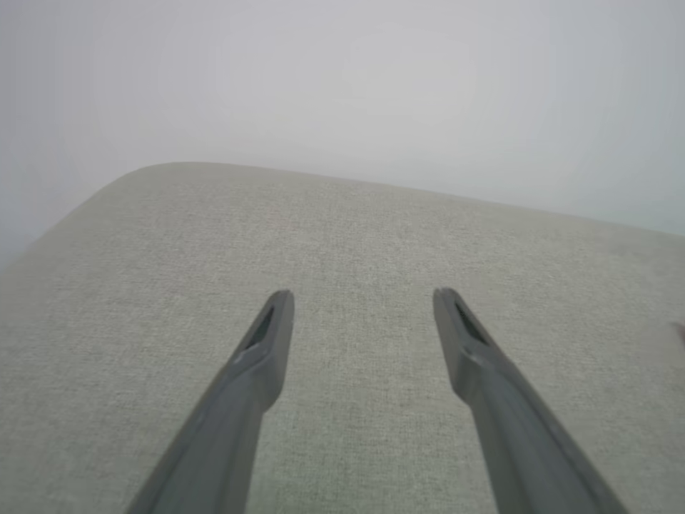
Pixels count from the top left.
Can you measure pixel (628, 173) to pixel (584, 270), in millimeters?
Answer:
388 millimetres
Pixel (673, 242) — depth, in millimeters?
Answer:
355 millimetres
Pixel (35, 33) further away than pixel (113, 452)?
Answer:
Yep
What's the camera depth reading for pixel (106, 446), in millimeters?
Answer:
174 millimetres
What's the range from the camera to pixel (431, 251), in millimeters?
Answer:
306 millimetres
